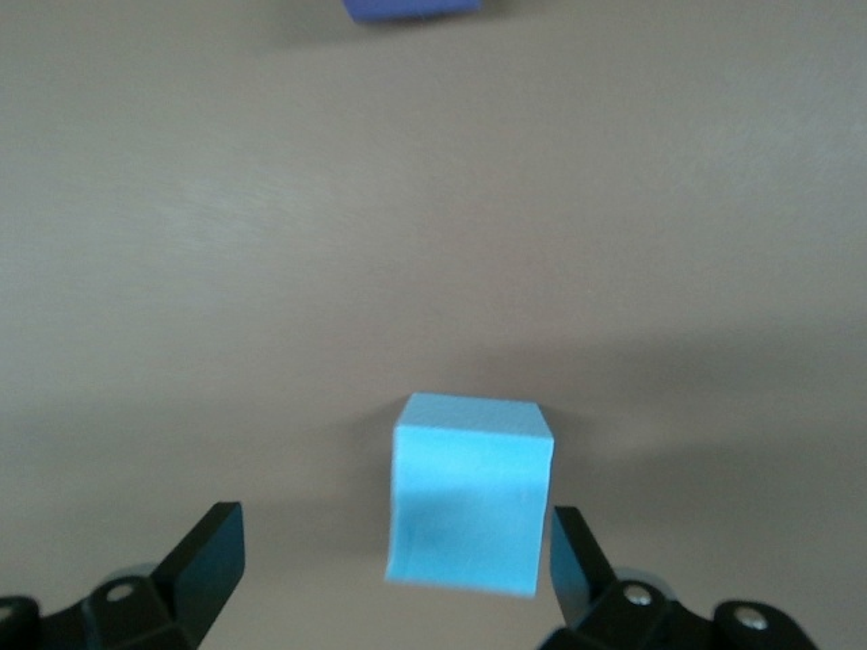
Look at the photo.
**Is the blue block at [470, 496] within a radius of 0.7 in around the gripper fingertips?**
No.

